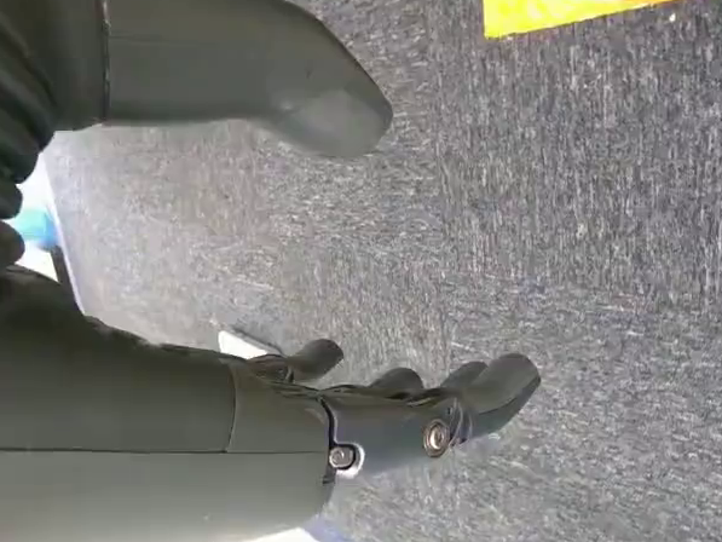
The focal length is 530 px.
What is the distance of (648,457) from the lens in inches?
25.15

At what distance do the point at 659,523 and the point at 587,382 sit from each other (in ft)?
0.660

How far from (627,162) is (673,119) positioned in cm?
6.4

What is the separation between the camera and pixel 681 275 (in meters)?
0.554

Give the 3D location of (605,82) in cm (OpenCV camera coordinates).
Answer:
(27.2, -20.9, 56.4)

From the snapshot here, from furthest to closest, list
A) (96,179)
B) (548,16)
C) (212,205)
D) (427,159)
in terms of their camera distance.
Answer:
(96,179) → (212,205) → (427,159) → (548,16)

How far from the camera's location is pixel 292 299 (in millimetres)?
1189

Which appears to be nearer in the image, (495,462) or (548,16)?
(548,16)

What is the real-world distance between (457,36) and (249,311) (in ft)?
2.917

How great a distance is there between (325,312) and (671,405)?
0.674 metres

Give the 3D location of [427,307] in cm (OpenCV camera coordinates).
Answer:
(11.2, 6.2, 87.1)

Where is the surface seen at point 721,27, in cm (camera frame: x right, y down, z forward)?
(34.1, -23.1, 47.2)

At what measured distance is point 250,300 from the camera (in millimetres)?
1337

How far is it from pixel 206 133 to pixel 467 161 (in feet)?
2.587

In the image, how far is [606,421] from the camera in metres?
0.671

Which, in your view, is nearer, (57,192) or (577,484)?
(577,484)

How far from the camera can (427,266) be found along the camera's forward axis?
84.7 centimetres

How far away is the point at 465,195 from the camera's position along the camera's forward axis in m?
0.751

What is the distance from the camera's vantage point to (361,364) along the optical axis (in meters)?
1.056

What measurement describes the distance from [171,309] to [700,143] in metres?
1.636

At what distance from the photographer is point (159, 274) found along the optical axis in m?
1.780

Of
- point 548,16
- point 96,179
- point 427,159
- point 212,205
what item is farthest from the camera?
point 96,179

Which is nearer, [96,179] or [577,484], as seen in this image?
[577,484]
